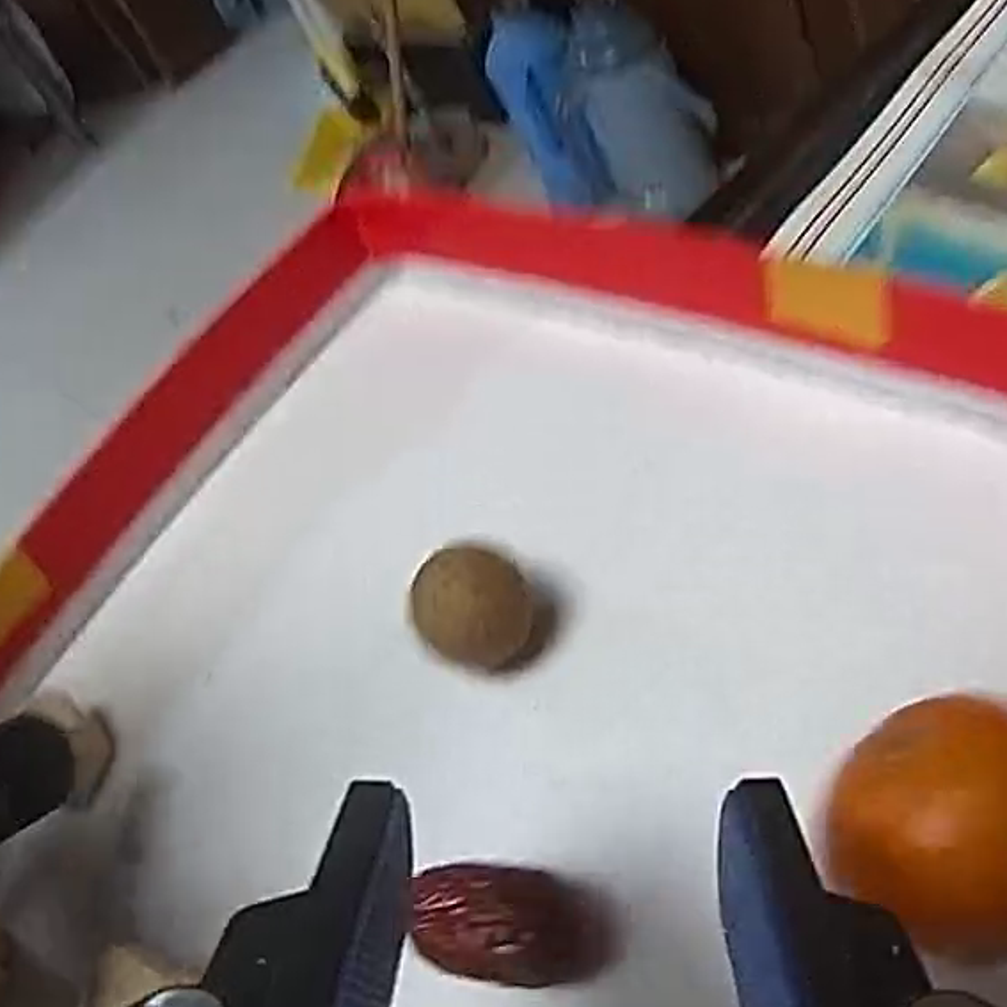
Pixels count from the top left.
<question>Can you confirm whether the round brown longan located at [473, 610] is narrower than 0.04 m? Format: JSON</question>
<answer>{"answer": true}</answer>
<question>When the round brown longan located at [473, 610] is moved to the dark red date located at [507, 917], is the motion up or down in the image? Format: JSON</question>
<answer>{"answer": "down"}</answer>
